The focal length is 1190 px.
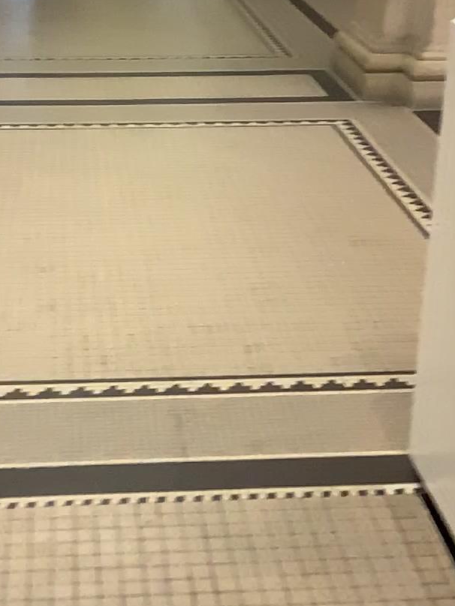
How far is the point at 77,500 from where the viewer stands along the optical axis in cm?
255

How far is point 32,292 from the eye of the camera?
3.54 metres

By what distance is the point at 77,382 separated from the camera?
3.02m

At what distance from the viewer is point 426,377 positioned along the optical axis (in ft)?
7.97

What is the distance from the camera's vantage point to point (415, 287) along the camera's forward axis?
12.1 feet

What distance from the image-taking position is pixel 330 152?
16.1ft

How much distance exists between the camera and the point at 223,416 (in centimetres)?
289

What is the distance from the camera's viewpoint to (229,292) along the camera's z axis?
3577mm
